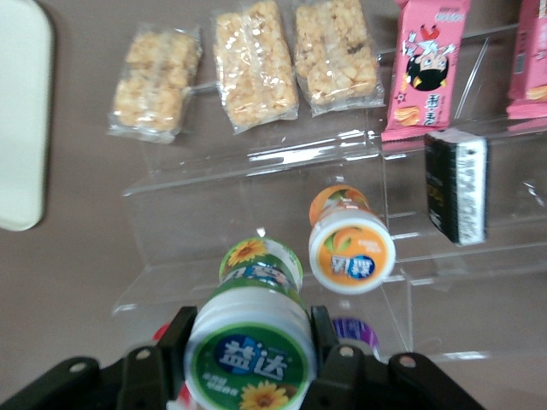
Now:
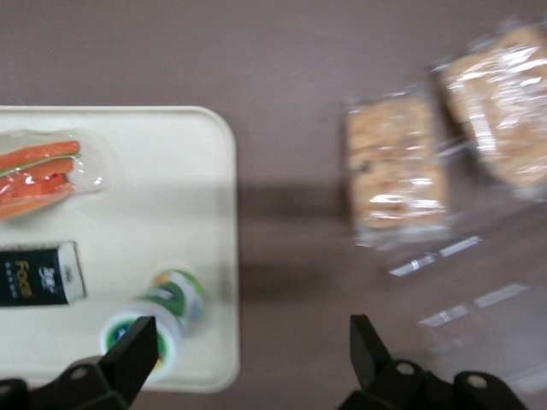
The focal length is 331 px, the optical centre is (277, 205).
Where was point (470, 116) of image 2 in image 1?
[219, 60]
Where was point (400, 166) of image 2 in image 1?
[149, 83]
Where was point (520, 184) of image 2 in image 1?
[236, 119]
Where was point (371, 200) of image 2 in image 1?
[122, 102]
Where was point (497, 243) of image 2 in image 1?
[247, 175]
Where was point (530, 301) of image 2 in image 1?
[266, 227]
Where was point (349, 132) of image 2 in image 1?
[130, 49]
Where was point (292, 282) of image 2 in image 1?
[90, 163]
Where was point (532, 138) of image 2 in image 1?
[249, 88]
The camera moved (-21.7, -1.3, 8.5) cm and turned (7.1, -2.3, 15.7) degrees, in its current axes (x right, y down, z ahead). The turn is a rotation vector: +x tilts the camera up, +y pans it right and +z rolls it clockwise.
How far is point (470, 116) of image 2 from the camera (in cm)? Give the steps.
Match in image 1: (219, 60)
Lens distortion: small
With the camera's turn undone = (219, 60) rotated by (-7.1, 2.3, -15.7) degrees = (205, 125)
Shift in x = 205 - 470 = -265 px
Pixels from centre = 205 - 277 = -72 px
Depth = (focal length * move right - pixels from centre * move ahead) / shift = (331 * (-21.7) - (-72) * 8.5) / (-265) = (-7182.7 - (-612)) / (-265) = -6570.7 / (-265) = 24.8 cm
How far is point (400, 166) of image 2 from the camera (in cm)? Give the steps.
Match in image 1: (149, 83)
Lens distortion: small
With the camera's turn undone = (149, 83) rotated by (-7.1, 2.3, -15.7) degrees = (146, 164)
Shift in x = 146 - 400 = -254 px
Pixels from centre = 146 - 277 = -131 px
Depth = (focal length * move right - pixels from centre * move ahead) / shift = (331 * (-21.7) - (-131) * 8.5) / (-254) = (-7182.7 - (-1113.5)) / (-254) = -6069.2 / (-254) = 23.9 cm
